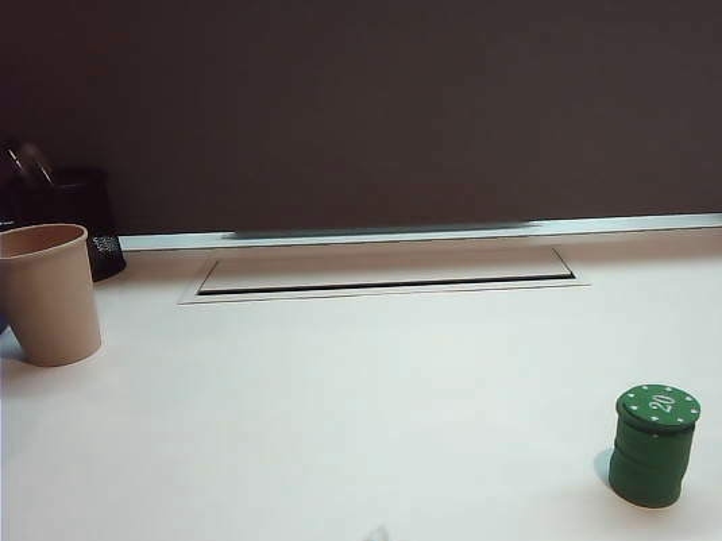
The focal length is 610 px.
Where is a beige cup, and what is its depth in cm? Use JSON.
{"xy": [46, 283], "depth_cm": 43.7}
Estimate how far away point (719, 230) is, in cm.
75.4
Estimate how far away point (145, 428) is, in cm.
40.0
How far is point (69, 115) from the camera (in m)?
0.61
